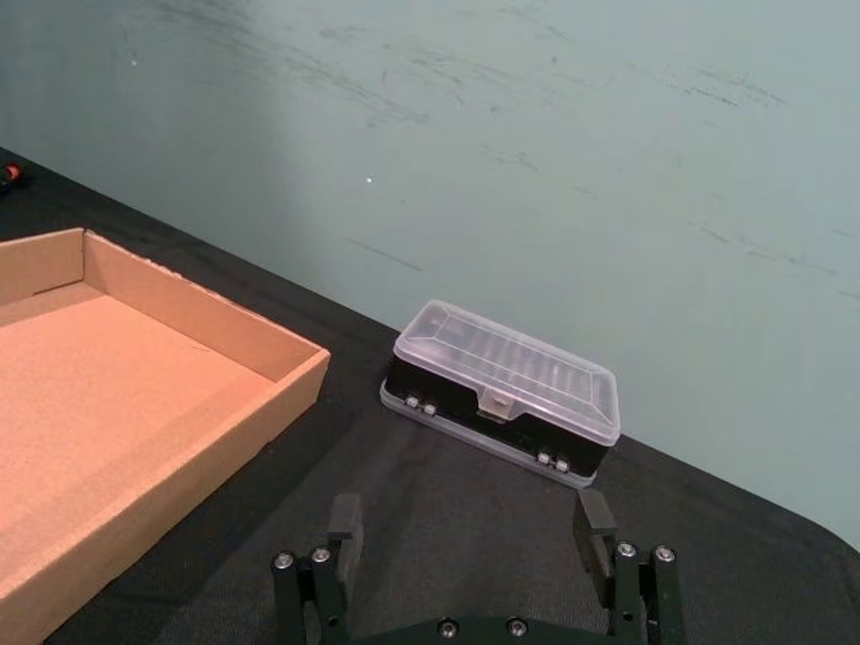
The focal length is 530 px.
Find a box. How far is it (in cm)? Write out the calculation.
Position in the image: (491, 386)
Opposite edges: (396, 345), (617, 440)
Size in the image = √((617 − 396)² + (440 − 345)²) = 241 px
Real size ≈ 15.3 cm
Distance = focal length × real size ÷ size in the image = 530 × 15.3 ÷ 241 = 33.6 cm
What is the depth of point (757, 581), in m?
0.329
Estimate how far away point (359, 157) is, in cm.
69.8
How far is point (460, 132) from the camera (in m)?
0.644
